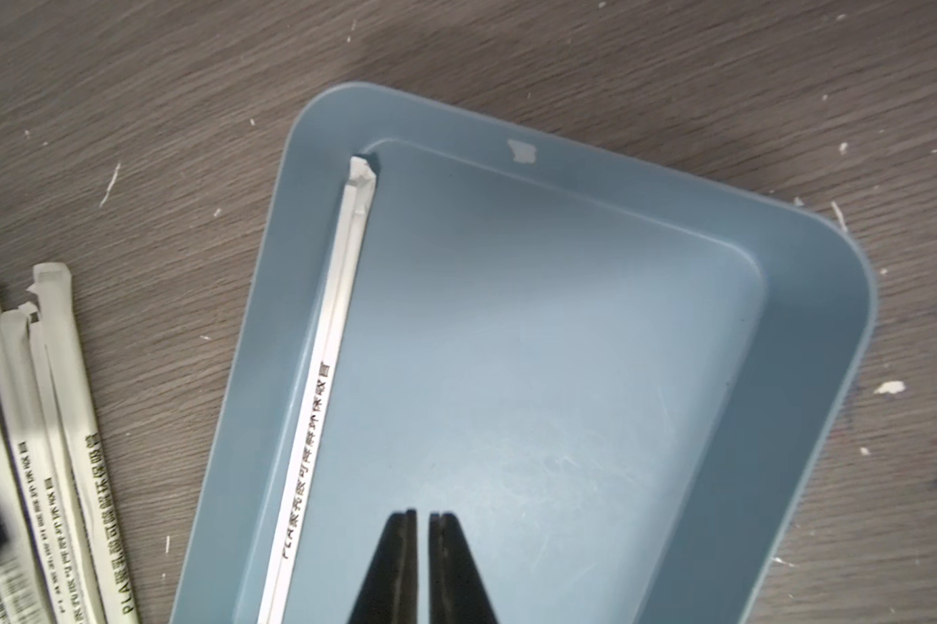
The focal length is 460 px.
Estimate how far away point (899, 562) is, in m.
0.16
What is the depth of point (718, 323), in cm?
16.5
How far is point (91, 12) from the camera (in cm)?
22.0
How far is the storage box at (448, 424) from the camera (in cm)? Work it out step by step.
True size ≈ 18.6 cm
Opposite edges: (231, 372), (794, 508)
Apparent size = √((794 − 231)² + (508 − 372)²) = 579 px
Depth = focal length × true size ÷ apparent size = 460 × 18.6 ÷ 579 = 14.8 cm
